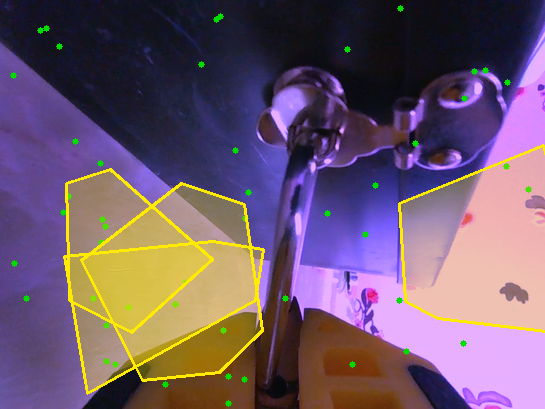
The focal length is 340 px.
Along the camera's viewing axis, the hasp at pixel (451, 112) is 5 cm out.
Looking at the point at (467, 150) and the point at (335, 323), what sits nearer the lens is the point at (467, 150).
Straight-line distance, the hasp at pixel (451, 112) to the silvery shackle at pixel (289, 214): 3 cm.
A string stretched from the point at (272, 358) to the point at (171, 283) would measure 6 cm.
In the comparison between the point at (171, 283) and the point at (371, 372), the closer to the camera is the point at (371, 372).
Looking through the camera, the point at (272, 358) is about 7 cm away.
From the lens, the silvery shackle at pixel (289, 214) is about 6 cm away.
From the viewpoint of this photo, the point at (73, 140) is 8 cm away.
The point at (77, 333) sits 8 cm from the camera.
